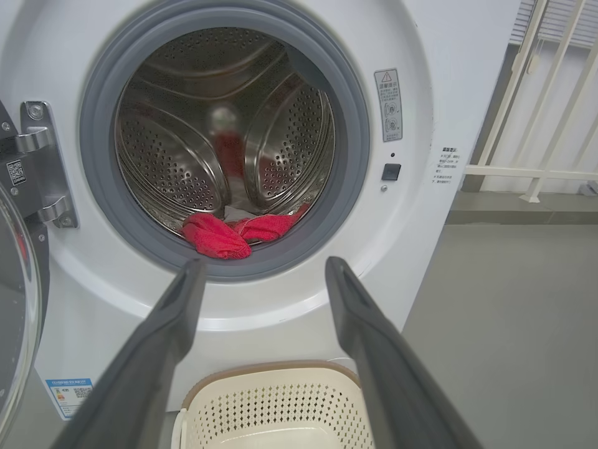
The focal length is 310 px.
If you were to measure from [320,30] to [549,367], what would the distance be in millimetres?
944

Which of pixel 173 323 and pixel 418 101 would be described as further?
pixel 418 101

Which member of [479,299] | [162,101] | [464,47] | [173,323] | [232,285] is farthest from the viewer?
[479,299]

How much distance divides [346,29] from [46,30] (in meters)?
0.296

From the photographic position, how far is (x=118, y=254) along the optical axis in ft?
1.226

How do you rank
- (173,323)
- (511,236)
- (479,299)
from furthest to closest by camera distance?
(511,236) → (479,299) → (173,323)

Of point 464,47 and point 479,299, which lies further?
point 479,299

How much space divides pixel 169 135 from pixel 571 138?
1872 millimetres

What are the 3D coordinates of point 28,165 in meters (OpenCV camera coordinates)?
(-0.263, -0.059, 0.266)

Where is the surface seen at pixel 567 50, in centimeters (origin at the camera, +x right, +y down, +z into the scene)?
(118.7, -77.3, 143.9)

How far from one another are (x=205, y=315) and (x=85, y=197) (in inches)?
9.35

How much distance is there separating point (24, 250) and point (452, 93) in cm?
44.2

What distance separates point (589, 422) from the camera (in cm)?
65.1

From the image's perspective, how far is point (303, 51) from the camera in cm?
32.6

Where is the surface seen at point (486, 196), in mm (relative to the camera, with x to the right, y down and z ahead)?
(1006, -144, 1737)

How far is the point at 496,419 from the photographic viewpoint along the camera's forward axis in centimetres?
63.2

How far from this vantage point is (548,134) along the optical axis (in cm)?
159.9

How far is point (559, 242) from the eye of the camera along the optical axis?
4.730 ft

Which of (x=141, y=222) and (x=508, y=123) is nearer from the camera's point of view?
(x=141, y=222)

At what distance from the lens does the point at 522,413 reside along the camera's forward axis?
65.2 centimetres

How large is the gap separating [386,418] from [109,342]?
1.562 feet

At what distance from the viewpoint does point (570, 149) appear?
5.302 ft

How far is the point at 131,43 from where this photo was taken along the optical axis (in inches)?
11.18
